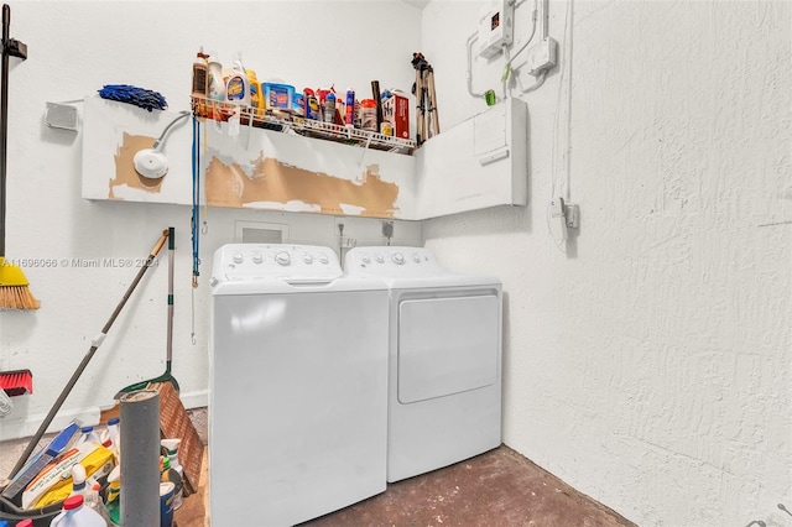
- measured depth of the white dryer located at x=436, y=358: 2.06 metres
- the yellow container located at x=255, y=95 camera depth: 2.41 metres
- camera depth of the spot at pixel x=581, y=311: 1.93 metres
- camera depth of the spot at pixel x=321, y=155: 2.65 metres
- depth at the spot at pixel x=150, y=3: 2.40 metres
- the spot at pixel x=493, y=312 camera distance: 2.25 metres
